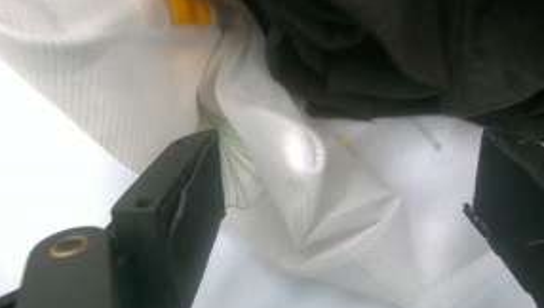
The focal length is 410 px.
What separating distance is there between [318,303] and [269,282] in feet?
0.054

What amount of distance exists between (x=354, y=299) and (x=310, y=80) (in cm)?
5.8

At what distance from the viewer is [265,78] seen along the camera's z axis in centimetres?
10.3

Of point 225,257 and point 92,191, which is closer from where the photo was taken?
point 225,257

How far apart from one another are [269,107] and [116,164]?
0.074 m

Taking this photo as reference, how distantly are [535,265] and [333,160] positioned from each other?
47 millimetres

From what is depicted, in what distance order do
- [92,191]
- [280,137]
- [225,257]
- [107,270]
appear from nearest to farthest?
1. [107,270]
2. [280,137]
3. [225,257]
4. [92,191]

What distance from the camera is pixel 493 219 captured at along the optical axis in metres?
0.083

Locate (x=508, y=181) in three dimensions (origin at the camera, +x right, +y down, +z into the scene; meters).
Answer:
(0.047, 0.006, 0.078)

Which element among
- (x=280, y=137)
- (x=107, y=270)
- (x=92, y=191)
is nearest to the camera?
(x=107, y=270)

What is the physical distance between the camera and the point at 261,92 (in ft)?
0.333

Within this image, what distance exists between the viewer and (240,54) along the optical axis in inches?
4.11

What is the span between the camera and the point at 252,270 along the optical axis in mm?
131

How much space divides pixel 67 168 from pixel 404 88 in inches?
4.66

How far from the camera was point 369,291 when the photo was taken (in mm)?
103

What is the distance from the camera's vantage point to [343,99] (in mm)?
107

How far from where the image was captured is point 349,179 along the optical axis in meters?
0.100

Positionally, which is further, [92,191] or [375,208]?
[92,191]

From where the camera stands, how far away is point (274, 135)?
98mm

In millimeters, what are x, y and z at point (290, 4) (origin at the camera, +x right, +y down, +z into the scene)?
(4, -32, 86)

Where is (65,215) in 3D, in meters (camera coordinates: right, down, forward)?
(-0.068, 0.020, 0.145)

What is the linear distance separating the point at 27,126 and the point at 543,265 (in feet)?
0.544
